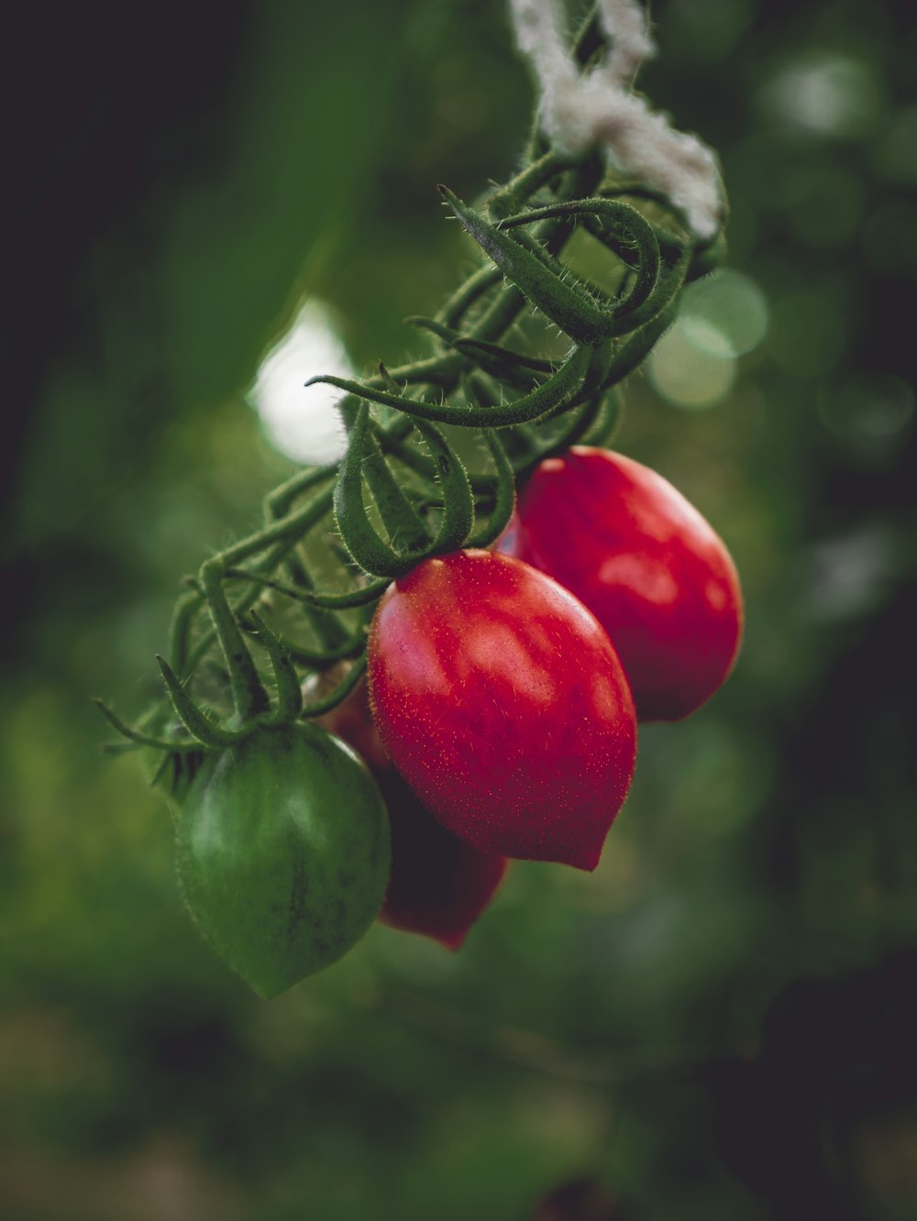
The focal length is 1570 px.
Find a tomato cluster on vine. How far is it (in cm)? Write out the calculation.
Position in the image: (446, 605)
Edges: (255, 985), (658, 194)
Span in the image = √((658 − 255)² + (985 − 194)²) = 888 px
Real span ≈ 11.9 cm
Depth = focal length × real span ÷ span in the image = 1570 × 11.9 ÷ 888 = 21.0 cm
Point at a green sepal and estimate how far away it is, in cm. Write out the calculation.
Position in the image: (482, 414)
Edges: (309, 382), (575, 390)
Span in the image = √((575 − 309)² + (390 − 382)²) = 266 px
Real span ≈ 3.2 cm
Depth = focal length × real span ÷ span in the image = 1570 × 3.2 ÷ 266 = 18.9 cm
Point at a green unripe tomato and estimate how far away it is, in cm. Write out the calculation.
Position in the image: (283, 853)
Edges: (273, 995), (291, 727)
Span in the image = √((291 − 273)² + (995 − 727)²) = 269 px
Real span ≈ 3.6 cm
Depth = focal length × real span ÷ span in the image = 1570 × 3.6 ÷ 269 = 21.0 cm
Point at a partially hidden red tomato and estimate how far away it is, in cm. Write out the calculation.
Position in the image: (502, 707)
Edges: (422, 563), (595, 866)
Span in the image = √((595 − 422)² + (866 − 563)²) = 349 px
Real span ≈ 4.4 cm
Depth = focal length × real span ÷ span in the image = 1570 × 4.4 ÷ 349 = 19.8 cm
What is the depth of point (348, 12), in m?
0.254
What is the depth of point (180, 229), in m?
0.265
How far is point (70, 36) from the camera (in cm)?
23.7
